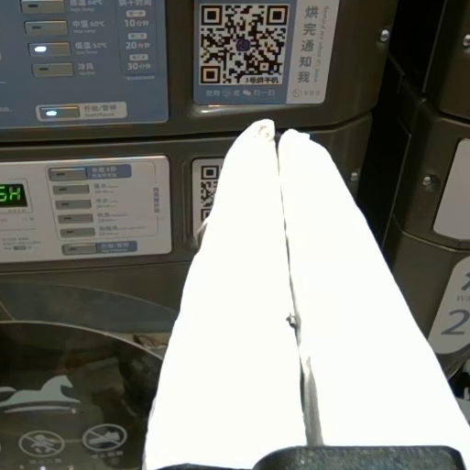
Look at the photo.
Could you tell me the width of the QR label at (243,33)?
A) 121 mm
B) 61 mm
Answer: B
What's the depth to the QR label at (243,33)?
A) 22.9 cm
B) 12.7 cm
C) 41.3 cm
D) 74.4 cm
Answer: C
